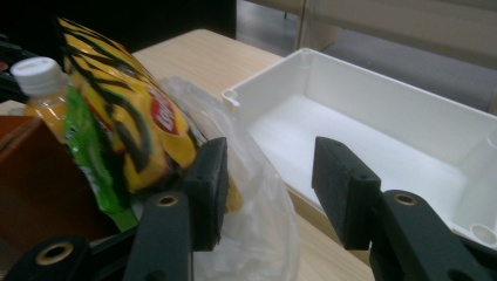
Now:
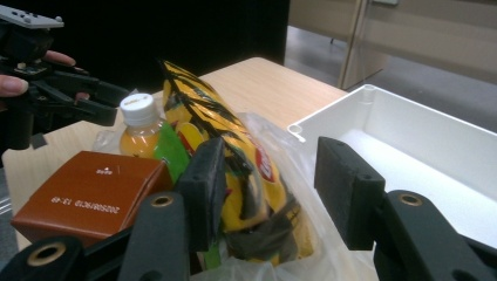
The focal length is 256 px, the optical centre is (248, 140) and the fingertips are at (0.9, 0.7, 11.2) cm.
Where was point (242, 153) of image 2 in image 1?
[127, 101]
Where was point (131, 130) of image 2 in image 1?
[34, 100]
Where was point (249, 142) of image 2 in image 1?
[145, 93]
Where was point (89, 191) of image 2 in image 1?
out of view
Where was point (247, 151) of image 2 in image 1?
[136, 100]
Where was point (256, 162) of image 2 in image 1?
[149, 112]
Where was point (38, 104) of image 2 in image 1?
out of view
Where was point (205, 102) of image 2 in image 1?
[102, 57]
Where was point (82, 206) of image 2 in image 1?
out of view
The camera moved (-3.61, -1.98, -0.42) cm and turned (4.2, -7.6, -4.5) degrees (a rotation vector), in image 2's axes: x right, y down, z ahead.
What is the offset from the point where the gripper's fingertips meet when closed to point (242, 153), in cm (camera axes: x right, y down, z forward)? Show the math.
Same point in image 1: (127, 101)
Lens distortion: small
With the camera's turn undone = (127, 101) rotated by (-4.2, 7.6, 4.5) degrees = (170, 114)
Parallax in x = 170 − 242 = -72 px
Pixels from centre = 170 − 248 = -78 px
Depth = (focal length × move right − pixels from centre × move ahead) / parallax = (256 × (-3.61) − (-78) × (-0.42)) / (-72) = (-924.16 − 32.76) / (-72) = -956.92 / (-72) = 13.3 cm
Right of the camera = (x − centre x) × depth / focal length = (242 − 248) × 13.3 / 256 = -0.3 cm
Down from the camera = (y − centre y) × depth / focal length = (153 − 140) × 13.3 / 256 = 0.7 cm
From the fingertips = (right, down, depth) − fingertips = (-0.3, 0.7, 13.3) − (0.9, 0.7, 11.2) = (-1.2, 0.0, 2.1) cm
Between the fingers? no
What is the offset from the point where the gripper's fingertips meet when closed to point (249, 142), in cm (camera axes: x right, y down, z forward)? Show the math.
Same point in image 1: (145, 93)
Lens distortion: small
With the camera's turn undone = (145, 93) rotated by (-4.2, 7.6, 4.5) degrees = (187, 108)
Parallax in x = 187 − 249 = -62 px
Pixels from centre = 187 − 248 = -61 px
Depth = (focal length × move right − pixels from centre × move ahead) / parallax = (256 × (-3.61) − (-61) × (-0.42)) / (-62) = (-924.16 − 25.62) / (-62) = -949.78 / (-62) = 15.3 cm
Right of the camera = (x − centre x) × depth / focal length = (249 − 248) × 15.3 / 256 = 0.1 cm
Down from the camera = (y − centre y) × depth / focal length = (142 − 140) × 15.3 / 256 = 0.1 cm
From the fingertips = (right, down, depth) − fingertips = (0.1, 0.1, 15.3) − (0.9, 0.7, 11.2) = (-0.8, -0.6, 4.1) cm
Between the fingers? no
